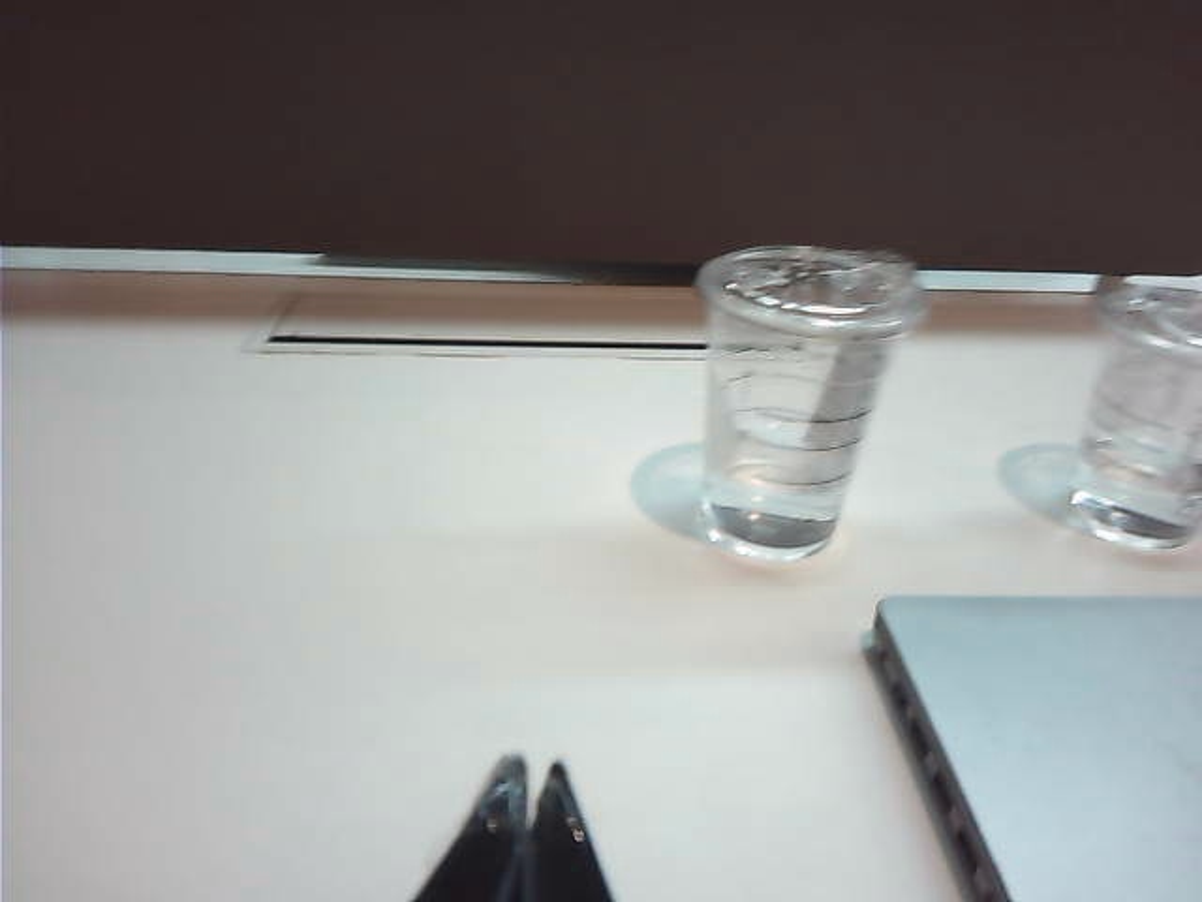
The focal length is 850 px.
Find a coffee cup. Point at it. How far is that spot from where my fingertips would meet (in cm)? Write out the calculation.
Where the fingertips would meet: at (533, 795), depth ≈ 9.5 cm
Coffee cup: at (802, 403), depth ≈ 35.4 cm
Ahead = object depth - fingertip depth = 35.4 - 9.5 = 25.9 cm
Right of the fingertips ≈ 8.7 cm
Down from the fingertips ≈ -5.9 cm
Distance = √(ahead² + right² + down²) = √(25.9² + 8.7² + (-5.9)²) = 28.0 cm
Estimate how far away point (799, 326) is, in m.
0.333
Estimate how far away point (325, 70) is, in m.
0.611
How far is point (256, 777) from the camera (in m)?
0.282
